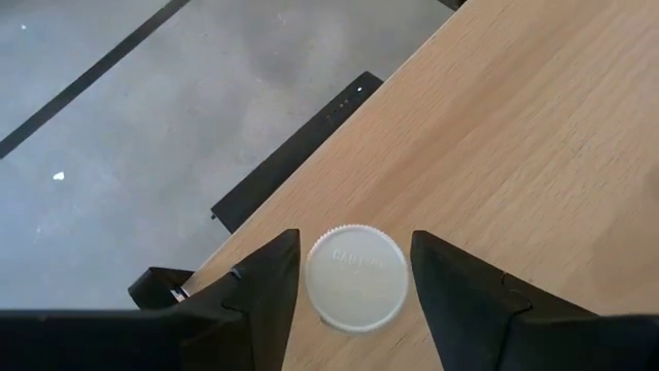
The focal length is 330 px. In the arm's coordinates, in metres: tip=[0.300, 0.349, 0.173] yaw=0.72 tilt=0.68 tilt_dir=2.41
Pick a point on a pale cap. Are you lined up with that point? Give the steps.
Pale cap: pixel (357, 278)
Where the gripper would land if lowered vertically: (362, 246)
Offset right in the image ≈ -0.001 m
Offset up in the image ≈ -0.012 m
Image right, in the arm's axes = (cos(yaw), sin(yaw)) = (cos(0.72), sin(0.72)) = (0.752, 0.659)
Image up, in the arm's axes = (-sin(yaw), cos(yaw)) = (-0.659, 0.752)
Move = offset right × image right + offset up × image up = -0.001 × (0.752, 0.659) + (-0.012) × (-0.659, 0.752) = (0.007, -0.010) m
Goal = tip + move = (0.300, 0.349) + (0.007, -0.010) = (0.307, 0.339) m
Length of the move = √(0.007² + (-0.010)²) = 0.012 m
Lined up (within 0.02 m)? 0.012 < 0.02, so yes
